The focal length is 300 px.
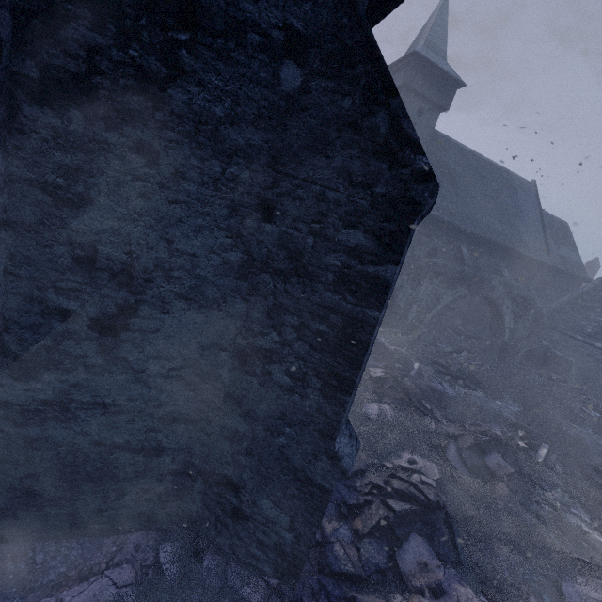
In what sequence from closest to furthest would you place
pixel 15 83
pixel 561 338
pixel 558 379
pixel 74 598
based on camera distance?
pixel 15 83 < pixel 74 598 < pixel 558 379 < pixel 561 338

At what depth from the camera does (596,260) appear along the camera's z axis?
1822 inches

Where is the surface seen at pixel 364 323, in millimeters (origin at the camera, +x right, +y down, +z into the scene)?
(582, 203, 2758)

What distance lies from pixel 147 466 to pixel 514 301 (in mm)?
19932

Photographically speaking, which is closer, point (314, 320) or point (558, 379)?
point (314, 320)

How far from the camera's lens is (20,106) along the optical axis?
2.22m

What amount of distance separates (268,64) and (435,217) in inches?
719

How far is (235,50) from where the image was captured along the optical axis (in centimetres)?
247

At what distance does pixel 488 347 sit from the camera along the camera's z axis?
18375 millimetres

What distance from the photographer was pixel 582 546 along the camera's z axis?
573cm

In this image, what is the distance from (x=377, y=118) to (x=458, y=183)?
73.1 ft

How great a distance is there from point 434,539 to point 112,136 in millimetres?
6411

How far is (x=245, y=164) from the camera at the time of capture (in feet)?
9.12

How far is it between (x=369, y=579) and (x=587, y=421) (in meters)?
14.0

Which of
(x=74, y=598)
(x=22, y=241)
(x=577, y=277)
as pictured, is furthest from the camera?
(x=577, y=277)

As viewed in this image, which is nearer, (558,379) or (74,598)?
(74,598)

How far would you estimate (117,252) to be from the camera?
273cm

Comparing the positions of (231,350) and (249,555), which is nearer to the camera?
(231,350)

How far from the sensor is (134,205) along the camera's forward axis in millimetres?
2645

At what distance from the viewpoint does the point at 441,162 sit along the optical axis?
20.8 metres

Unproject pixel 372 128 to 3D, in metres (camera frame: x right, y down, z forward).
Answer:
(0.59, -1.42, 2.47)

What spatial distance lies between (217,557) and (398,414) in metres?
5.76

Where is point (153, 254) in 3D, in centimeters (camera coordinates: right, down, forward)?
(-138, -44, 282)
